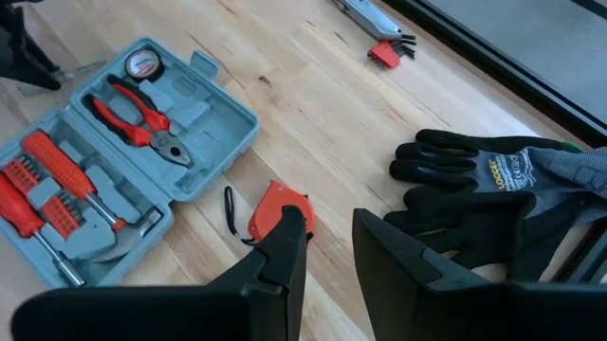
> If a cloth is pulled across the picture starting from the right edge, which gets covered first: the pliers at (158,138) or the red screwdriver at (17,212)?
the pliers
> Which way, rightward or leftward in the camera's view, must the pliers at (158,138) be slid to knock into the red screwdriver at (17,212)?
leftward
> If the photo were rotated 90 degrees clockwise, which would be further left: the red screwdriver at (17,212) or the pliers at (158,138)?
the red screwdriver
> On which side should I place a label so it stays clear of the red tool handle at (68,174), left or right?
right
